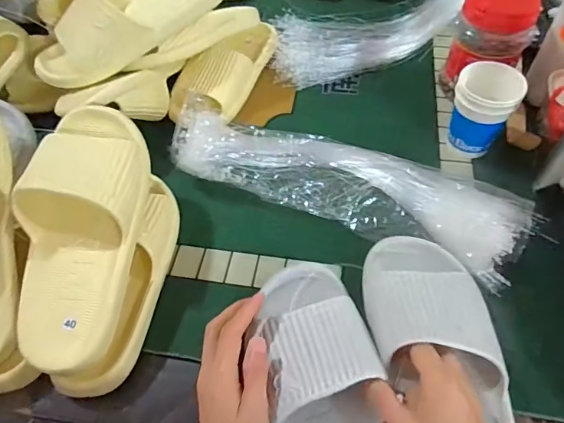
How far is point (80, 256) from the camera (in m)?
0.375
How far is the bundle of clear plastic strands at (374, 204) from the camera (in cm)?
49.5
